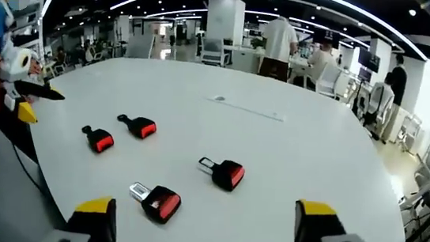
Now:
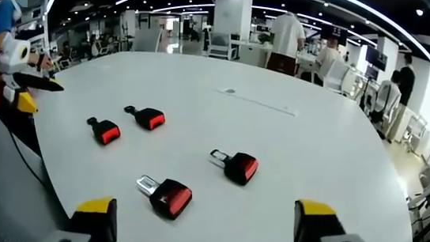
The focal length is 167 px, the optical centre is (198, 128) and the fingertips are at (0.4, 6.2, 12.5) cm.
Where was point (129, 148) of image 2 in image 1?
[122, 156]
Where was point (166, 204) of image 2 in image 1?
[157, 209]
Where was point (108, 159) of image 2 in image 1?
[102, 167]
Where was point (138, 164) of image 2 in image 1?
[131, 172]
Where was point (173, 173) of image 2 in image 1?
[163, 180]
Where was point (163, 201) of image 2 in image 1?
[154, 206]
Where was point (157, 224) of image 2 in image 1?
[150, 228]
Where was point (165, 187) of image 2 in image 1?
[156, 193]
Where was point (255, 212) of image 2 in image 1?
[242, 216]
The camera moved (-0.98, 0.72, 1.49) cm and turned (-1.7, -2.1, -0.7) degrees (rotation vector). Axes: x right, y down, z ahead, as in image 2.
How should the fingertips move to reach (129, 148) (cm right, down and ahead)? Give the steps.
Match in image 1: (122, 156)
Lens distortion: small
With the camera's turn undone = (122, 156) rotated by (1.7, 2.1, 0.7) degrees = (129, 150)
Disparity in y = 150 - 148 = 2 px, too small to triangulate
Depth by eye ~ 32.7 cm
Right of the camera ~ -14.6 cm
Down from the camera ~ 4.1 cm
Offset = (right, down, depth) - fingertips = (-14.6, 4.1, 32.7) - (0.4, 6.2, 12.5) = (-15.0, -2.1, 20.2) cm
Between the fingers? no
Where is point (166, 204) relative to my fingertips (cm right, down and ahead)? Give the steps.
Match in image 1: (157, 209)
Lens distortion: too large to triangulate
Depth by eye ~ 20.0 cm
Right of the camera ~ -4.3 cm
Down from the camera ~ 10.0 cm
Offset = (right, down, depth) - fingertips = (-4.3, 10.0, 20.0) - (0.4, 6.2, 12.5) = (-4.7, 3.8, 7.5) cm
Between the fingers? no
